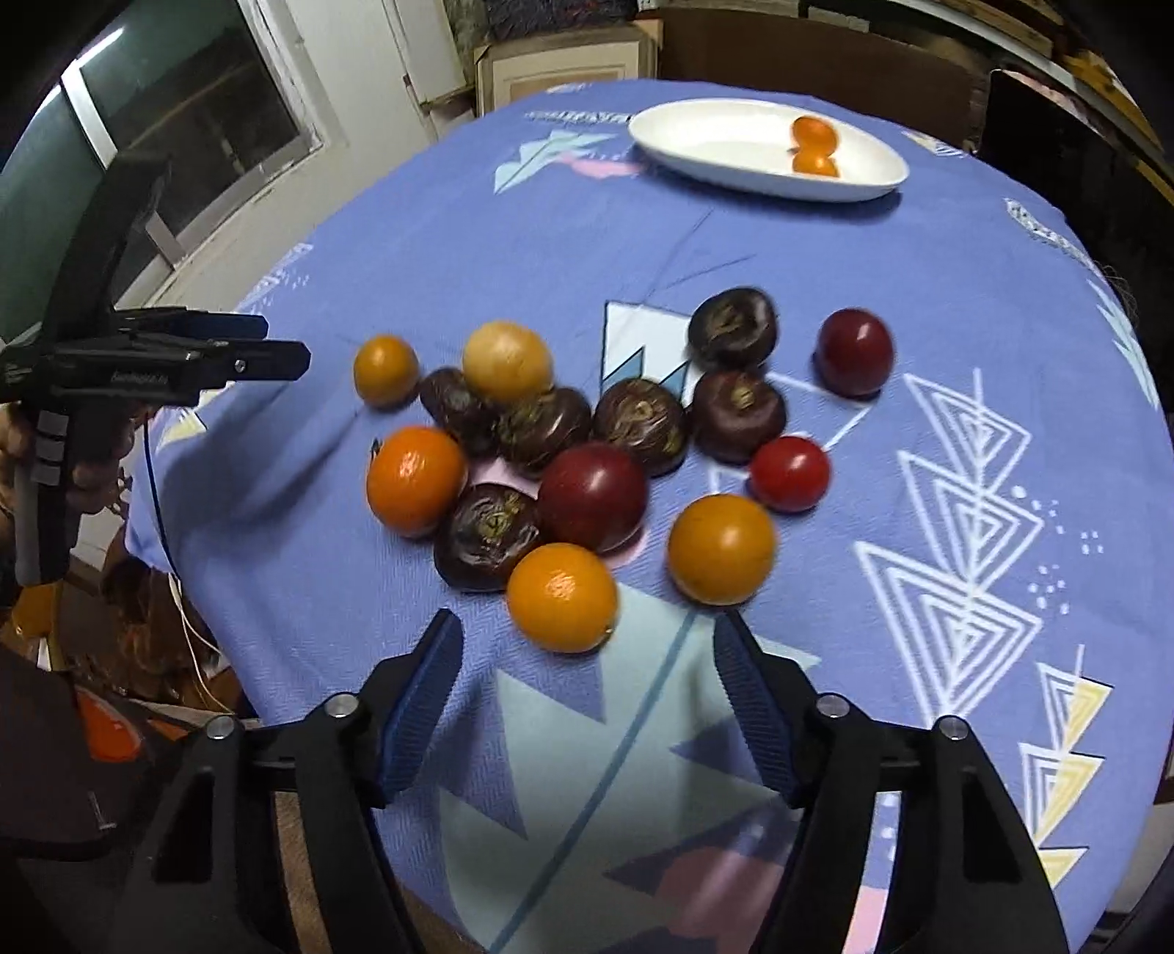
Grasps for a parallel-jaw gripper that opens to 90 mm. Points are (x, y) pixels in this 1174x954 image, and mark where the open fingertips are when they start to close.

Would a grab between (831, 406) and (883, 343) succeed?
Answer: Yes

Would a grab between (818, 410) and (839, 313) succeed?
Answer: Yes

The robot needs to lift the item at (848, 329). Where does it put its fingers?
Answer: [[800, 366], [898, 365]]

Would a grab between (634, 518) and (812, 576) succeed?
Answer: No

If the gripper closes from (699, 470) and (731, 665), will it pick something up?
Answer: Yes

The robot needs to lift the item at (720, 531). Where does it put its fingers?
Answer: [[695, 467], [742, 668]]

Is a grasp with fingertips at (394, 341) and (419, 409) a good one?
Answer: Yes

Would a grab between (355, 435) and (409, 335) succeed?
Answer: Yes

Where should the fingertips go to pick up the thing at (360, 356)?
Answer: [[349, 416], [435, 348]]

